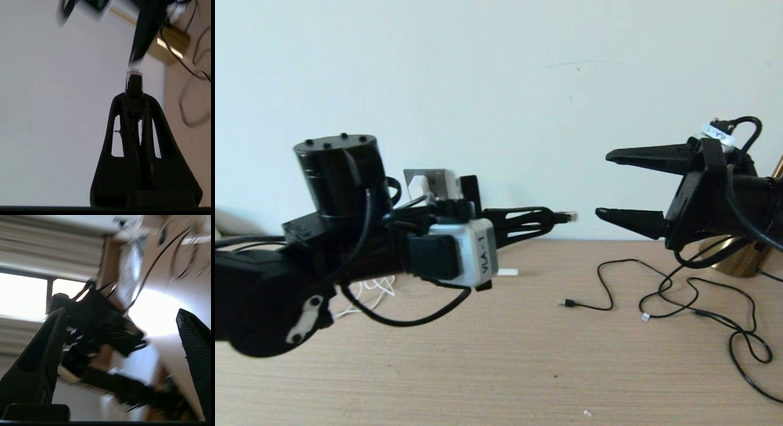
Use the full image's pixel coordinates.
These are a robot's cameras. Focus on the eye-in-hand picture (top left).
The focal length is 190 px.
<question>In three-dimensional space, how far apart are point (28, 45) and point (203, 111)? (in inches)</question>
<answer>17.6 inches</answer>
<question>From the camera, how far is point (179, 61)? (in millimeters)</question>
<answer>606 millimeters</answer>
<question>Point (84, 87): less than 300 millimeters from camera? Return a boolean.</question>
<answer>False</answer>
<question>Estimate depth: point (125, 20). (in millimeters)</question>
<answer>587 millimeters</answer>
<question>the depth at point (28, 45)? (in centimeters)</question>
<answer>46.9 centimeters</answer>
